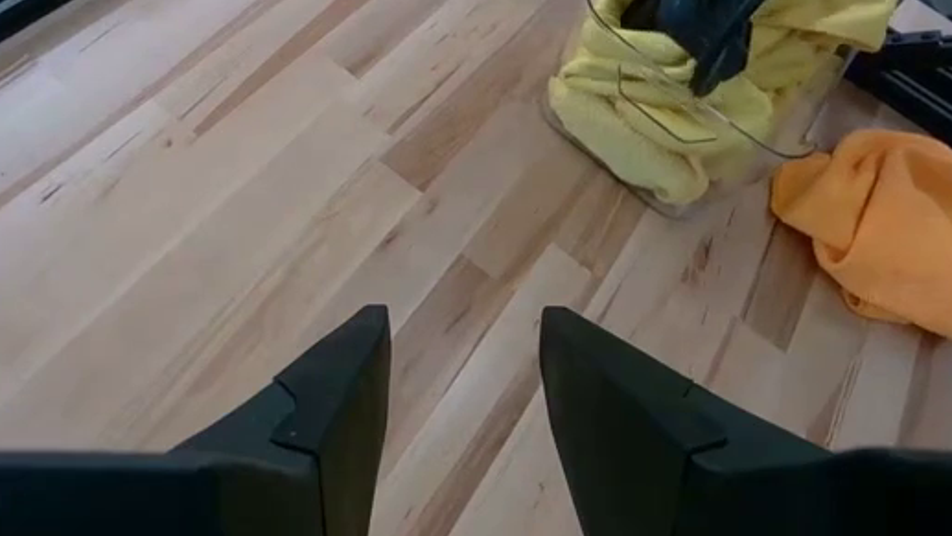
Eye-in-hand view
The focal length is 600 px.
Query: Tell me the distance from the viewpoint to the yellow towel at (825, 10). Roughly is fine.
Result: 37 centimeters
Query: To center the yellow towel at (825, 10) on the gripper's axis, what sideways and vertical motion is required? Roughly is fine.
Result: right 25 centimeters, up 6 centimeters
